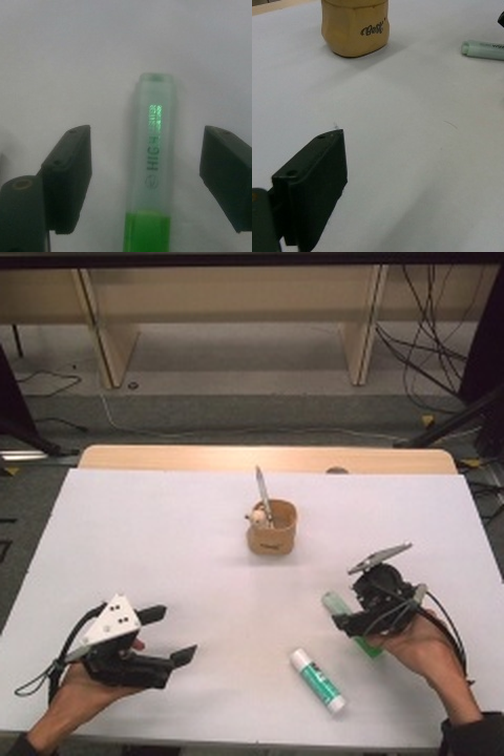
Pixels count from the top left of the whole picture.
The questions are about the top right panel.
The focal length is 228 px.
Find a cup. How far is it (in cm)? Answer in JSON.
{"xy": [354, 26], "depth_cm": 25.1}
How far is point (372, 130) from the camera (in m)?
0.201
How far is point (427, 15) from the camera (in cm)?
39.5
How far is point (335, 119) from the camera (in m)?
0.207
